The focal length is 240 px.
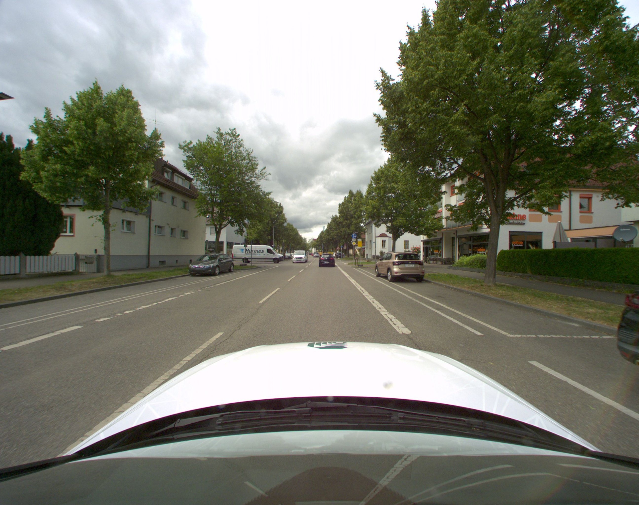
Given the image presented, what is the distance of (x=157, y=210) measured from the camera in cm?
1967

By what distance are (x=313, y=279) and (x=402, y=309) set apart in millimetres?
7619

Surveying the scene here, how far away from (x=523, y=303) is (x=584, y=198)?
73.5 ft

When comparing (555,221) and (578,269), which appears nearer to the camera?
(578,269)

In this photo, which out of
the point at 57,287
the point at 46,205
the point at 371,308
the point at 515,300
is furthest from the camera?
the point at 46,205

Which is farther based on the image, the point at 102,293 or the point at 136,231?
the point at 136,231

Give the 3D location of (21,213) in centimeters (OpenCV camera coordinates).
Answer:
(-1361, -168, 1076)

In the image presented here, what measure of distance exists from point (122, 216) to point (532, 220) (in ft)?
103

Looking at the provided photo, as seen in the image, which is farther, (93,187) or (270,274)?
(270,274)

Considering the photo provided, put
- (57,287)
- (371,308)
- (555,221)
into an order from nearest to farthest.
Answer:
(371,308), (57,287), (555,221)

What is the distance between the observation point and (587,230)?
18501mm

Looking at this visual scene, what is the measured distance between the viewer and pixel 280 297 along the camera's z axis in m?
7.96

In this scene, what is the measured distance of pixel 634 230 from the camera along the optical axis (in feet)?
44.3

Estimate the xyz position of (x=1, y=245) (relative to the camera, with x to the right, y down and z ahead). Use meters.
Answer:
(-14.14, -0.25, 10.50)

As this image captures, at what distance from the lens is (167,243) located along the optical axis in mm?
20927

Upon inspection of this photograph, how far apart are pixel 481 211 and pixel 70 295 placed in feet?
58.8

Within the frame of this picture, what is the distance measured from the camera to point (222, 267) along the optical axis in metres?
17.3

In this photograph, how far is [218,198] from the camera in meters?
18.9

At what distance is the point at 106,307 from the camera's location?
6842mm

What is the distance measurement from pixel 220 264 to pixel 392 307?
13593 mm

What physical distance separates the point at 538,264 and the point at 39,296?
65.5ft

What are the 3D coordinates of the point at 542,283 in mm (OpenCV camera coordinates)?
(9441, 1384, 10344)

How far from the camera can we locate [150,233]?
18795mm
